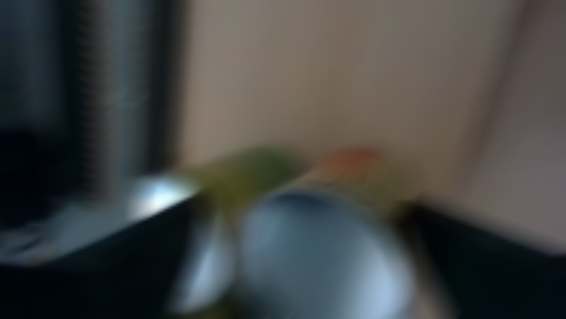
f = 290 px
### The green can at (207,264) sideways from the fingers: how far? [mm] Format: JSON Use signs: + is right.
{"right_mm": -43}

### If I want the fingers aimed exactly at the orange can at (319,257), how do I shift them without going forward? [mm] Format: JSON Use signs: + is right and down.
{"right_mm": 2, "down_mm": 11}

